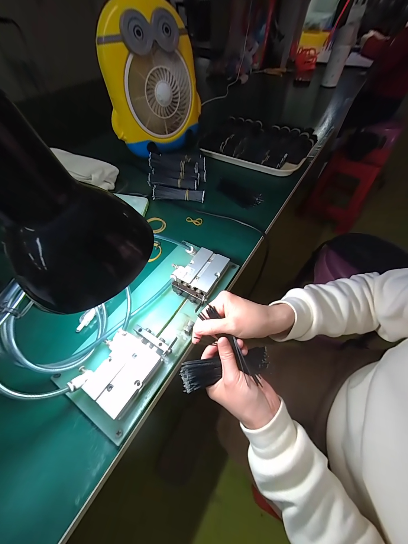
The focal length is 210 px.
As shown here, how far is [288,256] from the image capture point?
1.769 m

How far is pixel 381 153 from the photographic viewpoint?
115.3 centimetres

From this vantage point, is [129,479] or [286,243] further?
[286,243]

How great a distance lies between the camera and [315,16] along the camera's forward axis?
4.568ft

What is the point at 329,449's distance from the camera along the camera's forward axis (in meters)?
0.343

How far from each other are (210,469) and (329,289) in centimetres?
86.9

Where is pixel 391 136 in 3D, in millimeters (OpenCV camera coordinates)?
(1378, -995, 1523)

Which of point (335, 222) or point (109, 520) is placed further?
point (335, 222)

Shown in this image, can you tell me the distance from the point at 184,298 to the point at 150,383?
0.119m

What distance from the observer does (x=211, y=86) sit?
42.29 inches

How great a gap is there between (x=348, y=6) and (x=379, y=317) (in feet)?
6.802

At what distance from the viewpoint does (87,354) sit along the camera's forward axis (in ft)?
0.843

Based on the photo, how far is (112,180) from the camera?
51.4 cm

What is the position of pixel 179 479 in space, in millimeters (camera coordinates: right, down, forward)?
(-87, 729, 727)

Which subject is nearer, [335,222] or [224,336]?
[224,336]

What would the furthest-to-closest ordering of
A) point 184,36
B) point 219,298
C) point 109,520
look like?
point 109,520, point 184,36, point 219,298

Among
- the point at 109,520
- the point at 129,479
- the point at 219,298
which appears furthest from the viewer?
the point at 129,479

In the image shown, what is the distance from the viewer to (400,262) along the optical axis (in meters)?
0.604

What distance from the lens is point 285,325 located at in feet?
0.911

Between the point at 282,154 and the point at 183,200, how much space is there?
31.5 centimetres

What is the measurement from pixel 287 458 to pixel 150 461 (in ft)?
2.480

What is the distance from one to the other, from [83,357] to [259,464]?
0.781 ft

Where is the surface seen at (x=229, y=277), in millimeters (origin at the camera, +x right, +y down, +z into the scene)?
(42, 9, 345)
